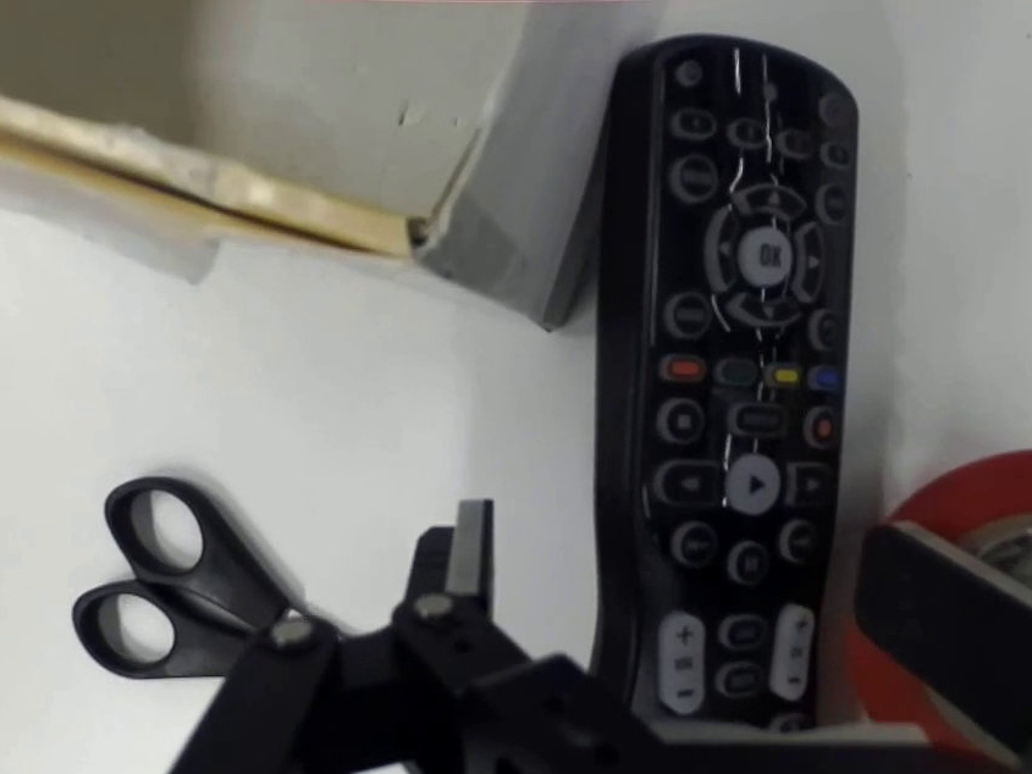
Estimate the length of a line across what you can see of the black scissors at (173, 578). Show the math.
Actual size ~ 5.1 cm
Edges: (94, 657), (231, 522)
Apparent size = sqrt((231 - 94)**2 + (657 - 522)**2) = 192 px
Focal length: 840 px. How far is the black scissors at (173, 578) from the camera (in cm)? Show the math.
Distance from the camera = focal length * actual size / apparent size = 840 * 5.1 / 192 = 22.3 cm
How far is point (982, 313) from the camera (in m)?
0.171
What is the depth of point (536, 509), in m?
0.194
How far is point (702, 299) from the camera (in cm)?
14.6
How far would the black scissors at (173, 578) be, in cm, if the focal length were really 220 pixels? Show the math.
Distance from the camera = focal length * actual size / apparent size = 220 * 5.1 / 192 = 5.8 cm
